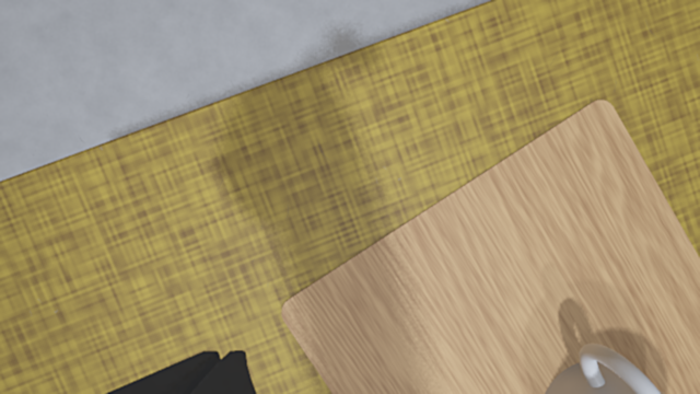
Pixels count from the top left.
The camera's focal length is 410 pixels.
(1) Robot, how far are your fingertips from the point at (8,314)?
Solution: 0.245 metres
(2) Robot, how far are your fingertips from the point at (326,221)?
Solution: 0.170 metres
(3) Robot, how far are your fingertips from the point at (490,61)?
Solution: 0.255 metres
